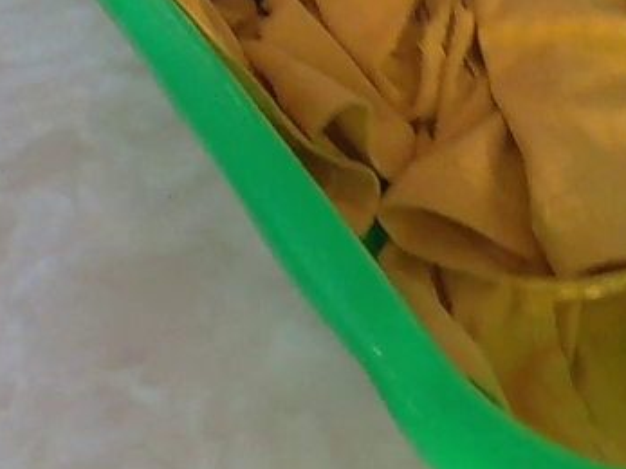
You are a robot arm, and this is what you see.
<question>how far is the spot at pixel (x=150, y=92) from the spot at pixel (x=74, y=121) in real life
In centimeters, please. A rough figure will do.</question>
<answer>3 centimeters</answer>
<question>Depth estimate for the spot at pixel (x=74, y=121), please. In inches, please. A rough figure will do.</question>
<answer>11 inches</answer>
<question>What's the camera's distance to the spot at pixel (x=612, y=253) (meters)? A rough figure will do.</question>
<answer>0.20 meters</answer>
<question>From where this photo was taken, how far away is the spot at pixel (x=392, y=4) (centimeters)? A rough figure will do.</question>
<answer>25 centimeters</answer>
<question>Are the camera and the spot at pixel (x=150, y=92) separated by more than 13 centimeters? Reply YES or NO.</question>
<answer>YES</answer>
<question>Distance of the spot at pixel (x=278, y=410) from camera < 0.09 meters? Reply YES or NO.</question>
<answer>NO</answer>
